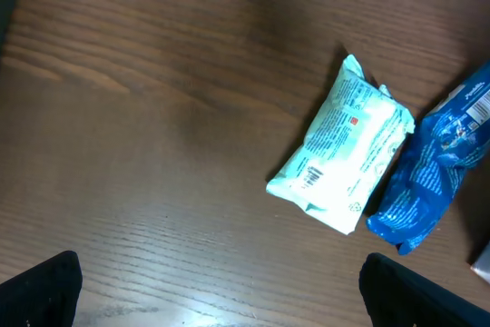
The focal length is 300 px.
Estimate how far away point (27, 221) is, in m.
0.256
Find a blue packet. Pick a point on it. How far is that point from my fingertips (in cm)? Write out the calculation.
Where the fingertips would meet: at (216, 268), depth ~ 9.5 cm
Blue packet: at (439, 155), depth ~ 24.4 cm
Forward = object depth - fingertip depth = 24.4 - 9.5 = 14.9 cm
Right of the fingertips ~ 18.5 cm
Down from the fingertips ~ -4.1 cm
Straight-line distance = sqrt(forward**2 + right**2 + down**2) = sqrt(14.9**2 + 18.5**2 + (-4.1)**2) = 24.1 cm
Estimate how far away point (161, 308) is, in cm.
26.0
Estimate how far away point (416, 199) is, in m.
0.242
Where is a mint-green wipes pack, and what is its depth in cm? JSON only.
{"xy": [344, 144], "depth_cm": 23.4}
